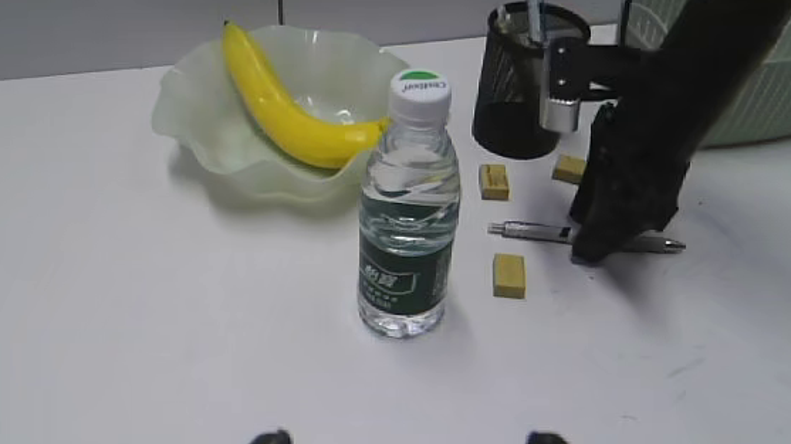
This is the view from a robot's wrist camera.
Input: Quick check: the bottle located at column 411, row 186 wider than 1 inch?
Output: Yes.
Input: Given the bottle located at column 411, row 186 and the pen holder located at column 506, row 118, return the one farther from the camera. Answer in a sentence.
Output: Of the bottle located at column 411, row 186 and the pen holder located at column 506, row 118, the more distant from the viewpoint is the pen holder.
